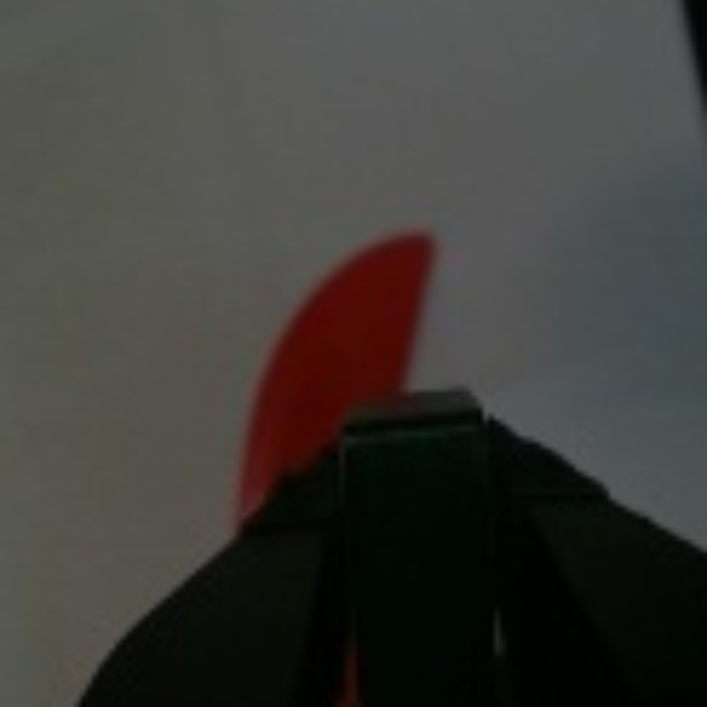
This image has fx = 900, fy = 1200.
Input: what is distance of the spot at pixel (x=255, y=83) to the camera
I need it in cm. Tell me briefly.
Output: Roughly 24.9 cm from the viewpoint.
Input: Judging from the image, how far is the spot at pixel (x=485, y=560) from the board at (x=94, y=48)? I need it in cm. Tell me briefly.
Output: About 18.6 cm.
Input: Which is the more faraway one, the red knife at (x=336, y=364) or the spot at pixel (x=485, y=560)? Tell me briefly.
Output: The red knife at (x=336, y=364).
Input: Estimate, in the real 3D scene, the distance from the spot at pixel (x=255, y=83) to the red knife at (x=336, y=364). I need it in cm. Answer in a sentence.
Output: I get 6.2 cm.
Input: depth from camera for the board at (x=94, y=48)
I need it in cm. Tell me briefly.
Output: 25.2 cm, roughly.
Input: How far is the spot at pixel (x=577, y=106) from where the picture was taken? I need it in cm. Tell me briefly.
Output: Around 24.0 cm.
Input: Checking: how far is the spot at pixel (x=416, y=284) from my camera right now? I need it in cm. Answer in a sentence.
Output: I'd say 24.8 cm.
